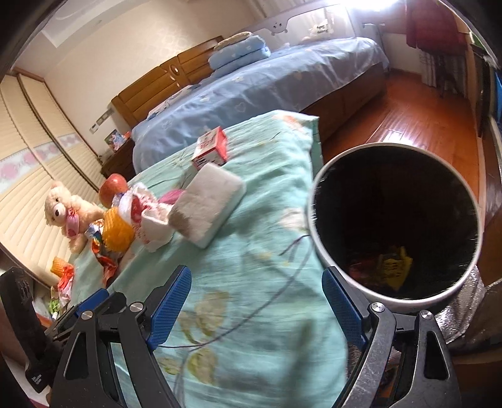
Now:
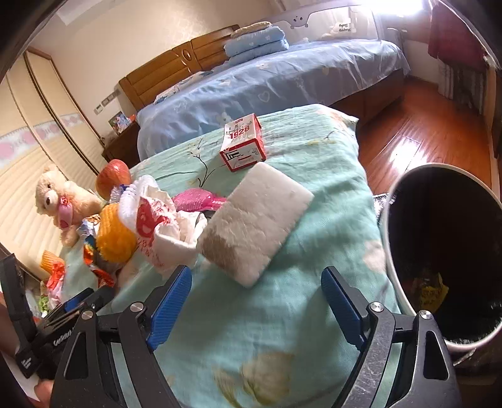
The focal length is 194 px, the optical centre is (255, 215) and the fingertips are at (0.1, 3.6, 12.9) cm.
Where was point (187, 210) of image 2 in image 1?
[166, 203]
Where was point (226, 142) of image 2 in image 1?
[196, 152]
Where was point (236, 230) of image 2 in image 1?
[190, 208]
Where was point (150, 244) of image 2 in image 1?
[139, 226]
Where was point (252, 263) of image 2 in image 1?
[199, 227]
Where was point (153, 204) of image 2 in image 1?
[141, 198]
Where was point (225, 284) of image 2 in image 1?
[190, 249]
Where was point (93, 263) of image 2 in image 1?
[99, 252]
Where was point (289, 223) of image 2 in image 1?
[224, 200]
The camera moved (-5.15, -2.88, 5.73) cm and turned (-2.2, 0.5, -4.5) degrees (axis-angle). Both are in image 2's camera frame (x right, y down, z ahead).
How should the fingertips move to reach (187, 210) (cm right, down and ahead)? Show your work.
In image 1: (166, 203)
Lens distortion: too large to triangulate
Depth by eye ~ 20.0 cm
Right of the camera ~ -7.3 cm
Down from the camera ~ -0.5 cm
From the fingertips = (right, down, depth) - fingertips = (-7.3, -0.5, 20.0) - (0.1, 3.6, 12.9) = (-7.4, -4.1, 7.1) cm
Would closing now pinch that exact spot? no
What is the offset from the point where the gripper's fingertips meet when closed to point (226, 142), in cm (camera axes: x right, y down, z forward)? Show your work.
In image 1: (196, 152)
Lens distortion: too large to triangulate
Depth by eye ~ 22.8 cm
Right of the camera ~ -3.6 cm
Down from the camera ~ -9.1 cm
From the fingertips = (right, down, depth) - fingertips = (-3.6, -9.1, 22.8) - (0.1, 3.6, 12.9) = (-3.7, -12.7, 9.9) cm
Would closing now pinch that exact spot? no
